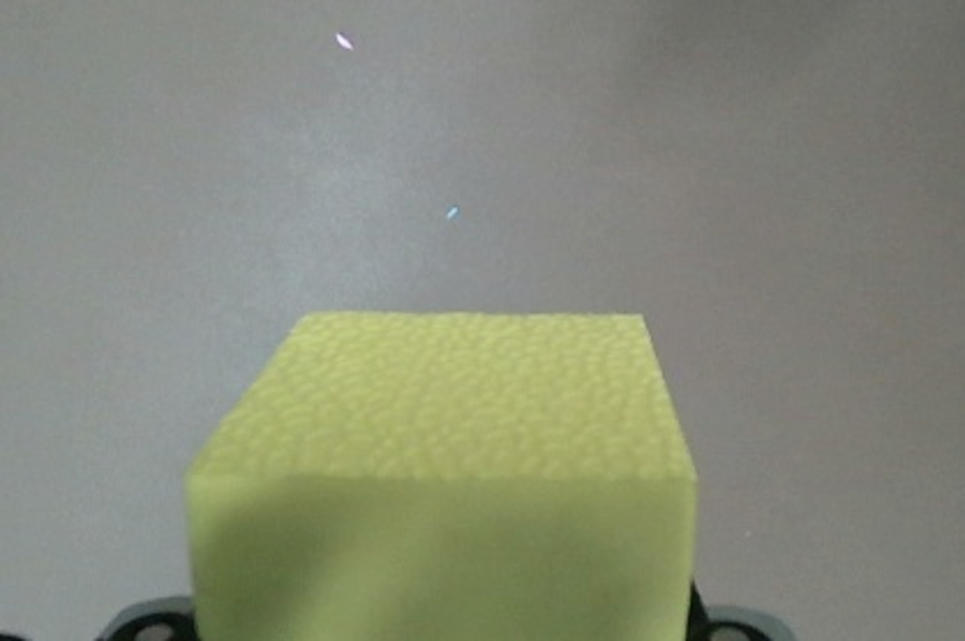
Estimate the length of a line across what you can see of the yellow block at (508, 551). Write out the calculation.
True size ≈ 5.9 cm
Opposite edges: (192, 551), (691, 551)
Size in pixels = 691 − 192 = 499 px
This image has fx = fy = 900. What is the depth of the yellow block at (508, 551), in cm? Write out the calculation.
Distance from the camera = focal length × true size ÷ size in pixels = 900 × 5.9 ÷ 499 = 10.6 cm
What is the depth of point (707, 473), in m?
0.457
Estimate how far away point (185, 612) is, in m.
0.119
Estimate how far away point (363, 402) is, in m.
0.124
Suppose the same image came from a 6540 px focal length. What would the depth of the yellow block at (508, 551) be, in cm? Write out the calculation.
Distance from the camera = focal length × true size ÷ size in pixels = 6540 × 5.9 ÷ 499 = 77.3 cm
